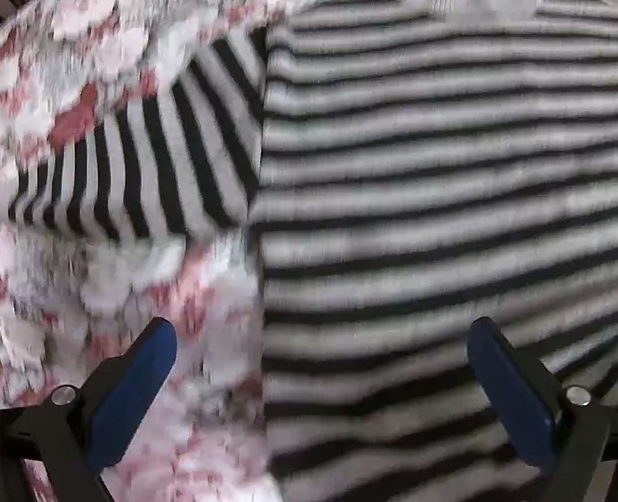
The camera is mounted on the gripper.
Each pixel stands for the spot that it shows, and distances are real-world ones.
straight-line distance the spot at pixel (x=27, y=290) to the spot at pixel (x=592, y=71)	51.6 cm
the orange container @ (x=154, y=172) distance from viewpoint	No orange container visible
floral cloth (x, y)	(x=107, y=283)
